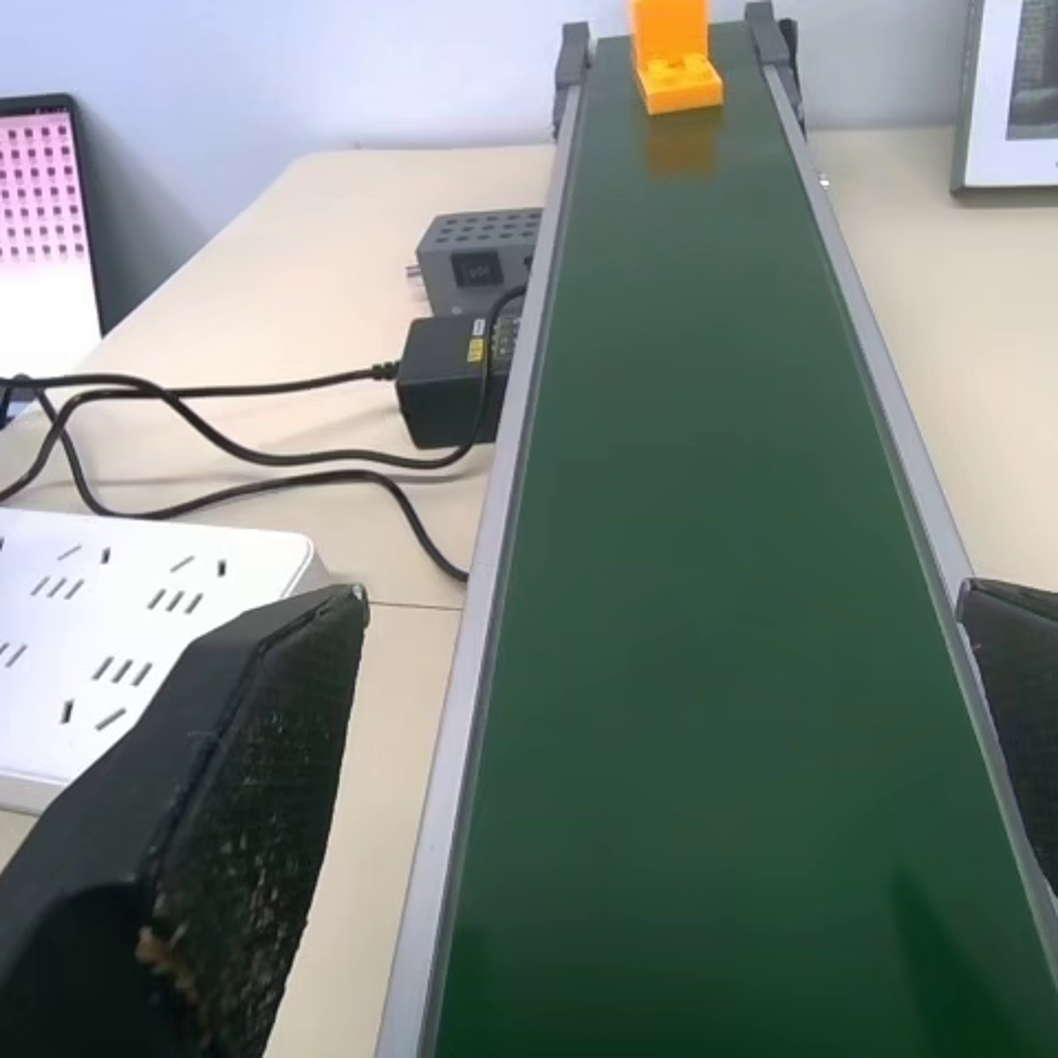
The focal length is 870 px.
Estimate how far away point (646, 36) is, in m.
0.408
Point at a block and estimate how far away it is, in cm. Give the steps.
Location: (675, 51)
Edges: (634, 59), (708, 49)
Size in pixels = sqrt((708 - 634)^2 + (59 - 49)^2) = 75 px
Actual size ≈ 3.6 cm
Depth = focal length * actual size / size in pixels = 870 * 3.6 / 75 = 41.8 cm
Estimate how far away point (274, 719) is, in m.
0.074
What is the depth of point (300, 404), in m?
0.386
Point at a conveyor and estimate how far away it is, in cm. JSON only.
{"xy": [715, 571], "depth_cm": 17.5}
